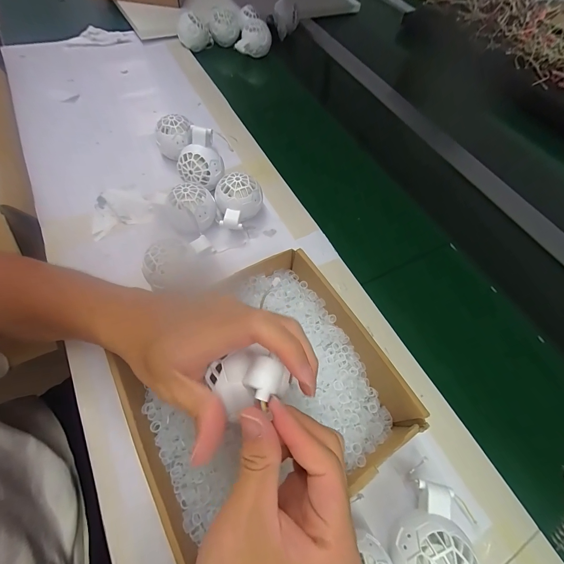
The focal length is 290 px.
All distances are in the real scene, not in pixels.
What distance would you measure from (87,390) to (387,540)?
0.311 meters

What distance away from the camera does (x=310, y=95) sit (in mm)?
902

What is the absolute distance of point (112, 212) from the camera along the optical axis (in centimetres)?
39.2

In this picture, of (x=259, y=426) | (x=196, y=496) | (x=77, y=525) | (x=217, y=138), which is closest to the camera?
(x=259, y=426)

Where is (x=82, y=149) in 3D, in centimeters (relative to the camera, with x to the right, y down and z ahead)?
(-40.3, -26.6, 58.5)

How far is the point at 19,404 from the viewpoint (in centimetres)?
43.6

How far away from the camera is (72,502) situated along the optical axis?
340 mm

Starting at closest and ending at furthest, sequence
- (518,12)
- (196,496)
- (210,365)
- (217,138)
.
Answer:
(210,365) → (196,496) → (217,138) → (518,12)

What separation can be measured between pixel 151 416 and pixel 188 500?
0.071 meters

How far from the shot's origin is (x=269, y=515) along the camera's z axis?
0.144 metres

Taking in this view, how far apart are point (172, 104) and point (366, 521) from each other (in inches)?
26.41

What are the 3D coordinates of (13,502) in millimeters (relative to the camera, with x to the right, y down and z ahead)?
(-257, 212, 278)

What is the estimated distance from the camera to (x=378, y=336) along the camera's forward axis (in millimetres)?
346

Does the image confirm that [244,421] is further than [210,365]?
No

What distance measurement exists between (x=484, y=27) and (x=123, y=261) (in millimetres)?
974

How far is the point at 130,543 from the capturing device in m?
0.250

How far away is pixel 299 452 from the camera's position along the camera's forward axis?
153mm

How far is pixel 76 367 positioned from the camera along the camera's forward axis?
0.302 metres

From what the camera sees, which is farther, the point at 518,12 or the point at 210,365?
the point at 518,12

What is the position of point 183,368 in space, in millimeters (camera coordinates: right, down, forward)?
(-61, 53, 178)

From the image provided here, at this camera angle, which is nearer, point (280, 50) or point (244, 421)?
point (244, 421)

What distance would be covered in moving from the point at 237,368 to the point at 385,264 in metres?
0.683

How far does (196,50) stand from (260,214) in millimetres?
484
